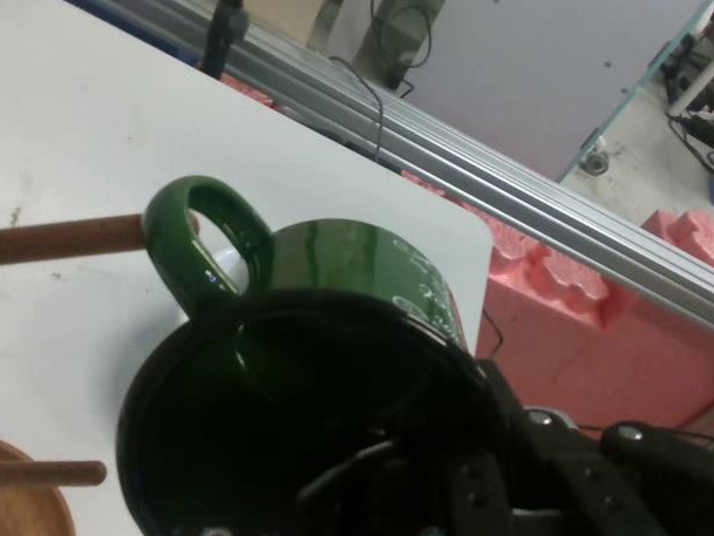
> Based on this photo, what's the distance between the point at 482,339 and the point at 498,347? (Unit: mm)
35 mm
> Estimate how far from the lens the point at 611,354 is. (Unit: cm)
121.6 cm
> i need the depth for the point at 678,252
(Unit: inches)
40.1 in
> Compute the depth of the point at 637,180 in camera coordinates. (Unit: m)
2.477 m
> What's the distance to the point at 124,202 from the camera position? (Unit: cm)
58.9 cm
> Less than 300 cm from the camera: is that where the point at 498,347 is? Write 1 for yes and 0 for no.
1
